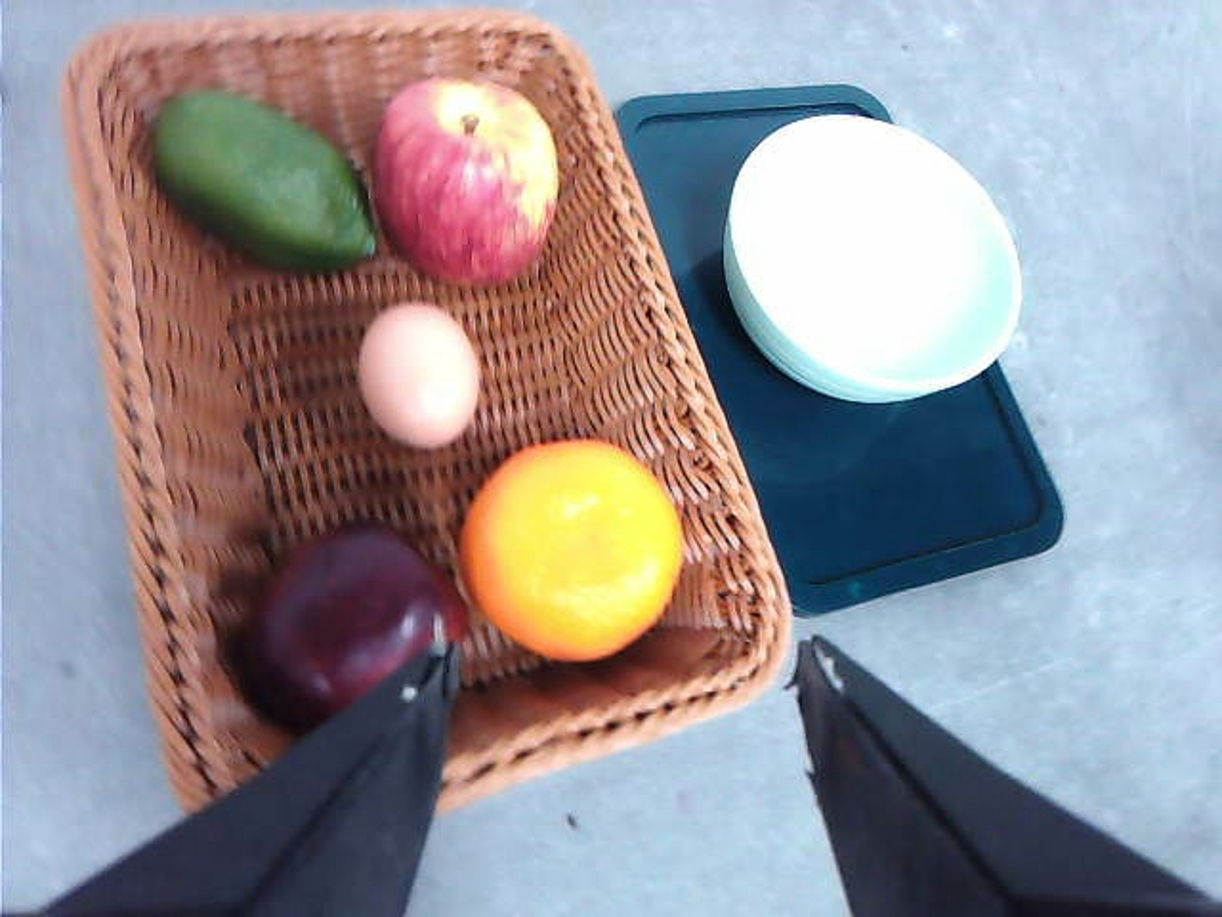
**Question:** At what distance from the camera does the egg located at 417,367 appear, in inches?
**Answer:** Maybe 12.3in.

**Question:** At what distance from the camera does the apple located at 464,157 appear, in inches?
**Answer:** Maybe 12.3in.

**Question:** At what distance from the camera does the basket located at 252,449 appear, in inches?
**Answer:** Maybe 12.9in.

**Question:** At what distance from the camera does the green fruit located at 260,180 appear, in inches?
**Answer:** Maybe 12.3in.

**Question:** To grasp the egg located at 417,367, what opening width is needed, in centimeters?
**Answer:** roughly 4.2cm

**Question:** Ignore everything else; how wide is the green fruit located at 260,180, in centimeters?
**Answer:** It's about 5.1cm across.

